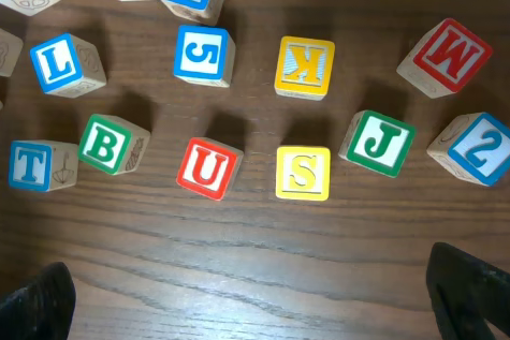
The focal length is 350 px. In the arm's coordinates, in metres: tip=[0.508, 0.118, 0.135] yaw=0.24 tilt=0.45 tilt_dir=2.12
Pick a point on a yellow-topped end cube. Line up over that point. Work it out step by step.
Yellow-topped end cube: pixel (303, 162)
Spot straight below the gripper: (270, 209)
Gap right in the picture: about 0.020 m
Gap up in the picture: about 0.032 m
Picture right, in the arm's axes = (cos(yaw), sin(yaw)) = (cos(0.24), sin(0.24)) = (0.971, 0.238)
Picture up, in the arm's axes = (-sin(yaw), cos(yaw)) = (-0.238, 0.971)
Move = gap right * picture right + gap up * picture up = 0.020 * (0.971, 0.238) + 0.032 * (-0.238, 0.971) = (0.012, 0.036) m
Target = tip + move = (0.508, 0.118) + (0.012, 0.036) = (0.520, 0.154) m
Length of the move = sqrt(0.012^2 + 0.036^2) = 0.038 m
Already lined up (within 0.02 m)? 0.038 >= 0.02, so no
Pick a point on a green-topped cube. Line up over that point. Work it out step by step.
Green-topped cube: pixel (375, 148)
Spot straight below the gripper: (270, 209)
Gap right in the picture: about 0.059 m
Gap up in the picture: about 0.040 m
Picture right, in the arm's axes = (cos(yaw), sin(yaw)) = (cos(0.24), sin(0.24)) = (0.971, 0.238)
Picture up, in the arm's axes = (-sin(yaw), cos(yaw)) = (-0.238, 0.971)
Move = gap right * picture right + gap up * picture up = 0.059 * (0.971, 0.238) + 0.040 * (-0.238, 0.971) = (0.048, 0.053) m
Target = tip + move = (0.508, 0.118) + (0.048, 0.053) = (0.556, 0.171) m
Length of the move = sqrt(0.048^2 + 0.053^2) = 0.072 m
Already lined up (within 0.02 m)? 0.072 >= 0.02, so no
